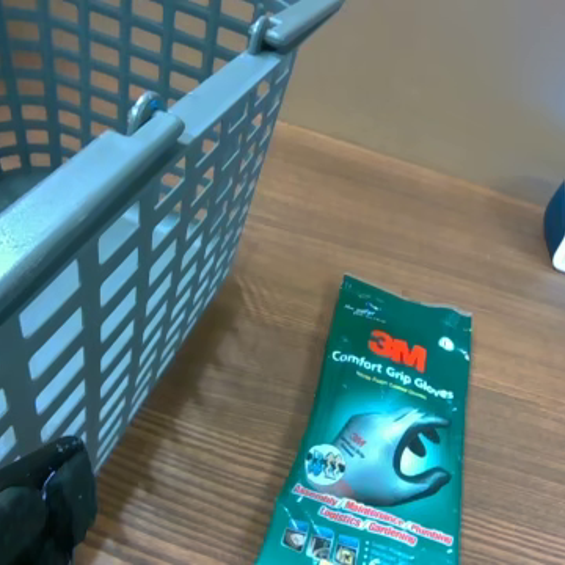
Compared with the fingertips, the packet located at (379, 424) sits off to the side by 1.2 inches to the right.
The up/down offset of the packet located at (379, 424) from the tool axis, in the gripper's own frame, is 8.1 inches down.
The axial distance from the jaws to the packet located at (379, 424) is 9.6 inches.
